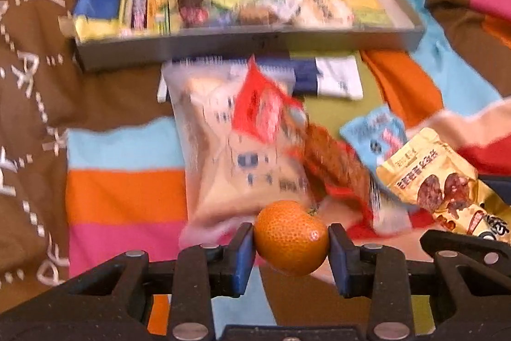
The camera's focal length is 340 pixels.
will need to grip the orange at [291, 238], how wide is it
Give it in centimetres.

Probably around 3.5 centimetres.

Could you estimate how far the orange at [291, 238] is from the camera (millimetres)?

About 140 millimetres.

